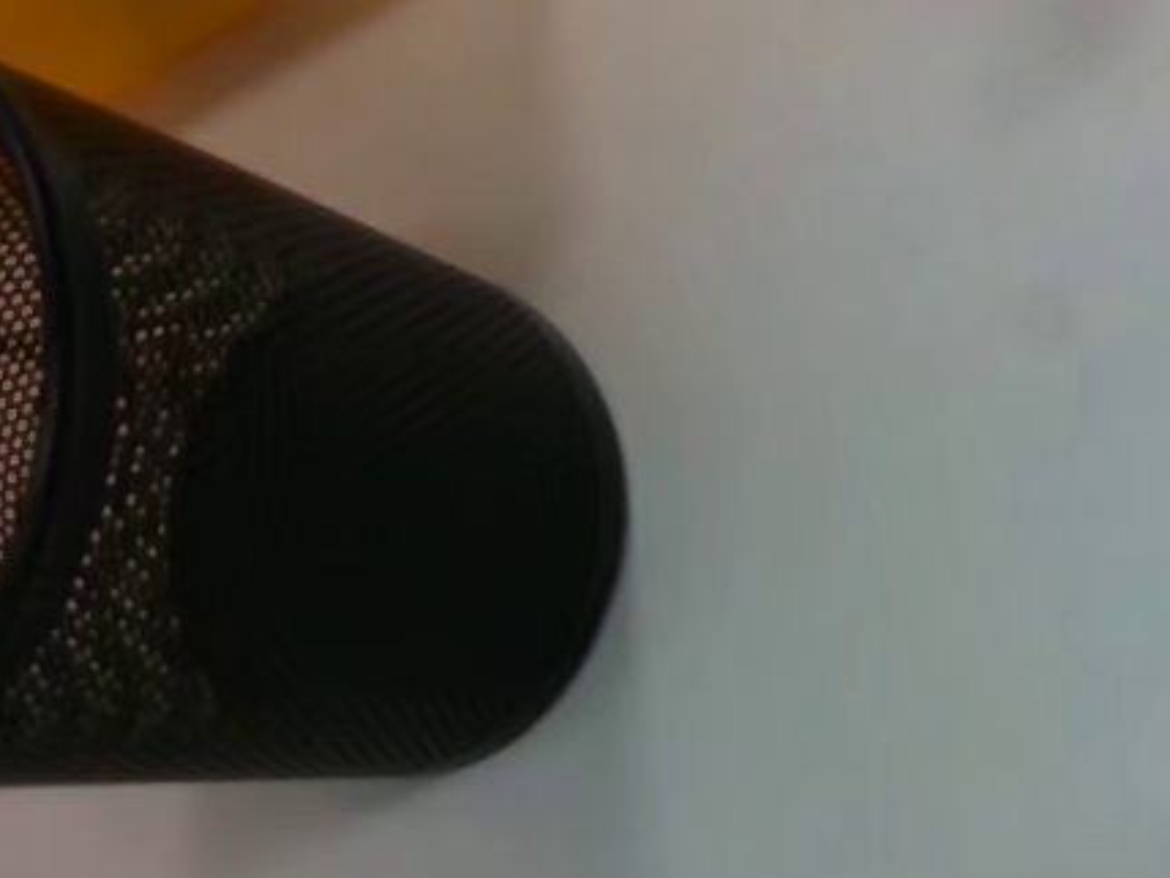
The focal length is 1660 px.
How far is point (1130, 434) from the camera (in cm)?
21.7
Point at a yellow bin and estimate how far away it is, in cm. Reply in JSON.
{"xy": [94, 47], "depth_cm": 26.7}
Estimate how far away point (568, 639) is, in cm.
24.0
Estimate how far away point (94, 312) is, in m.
0.154
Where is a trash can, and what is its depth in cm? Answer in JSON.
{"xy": [301, 478], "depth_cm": 18.3}
